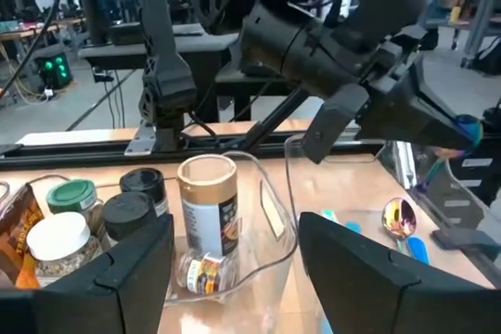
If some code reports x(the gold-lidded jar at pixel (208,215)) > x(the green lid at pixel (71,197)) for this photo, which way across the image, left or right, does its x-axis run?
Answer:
right
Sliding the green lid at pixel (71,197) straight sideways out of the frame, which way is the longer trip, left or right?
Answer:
right
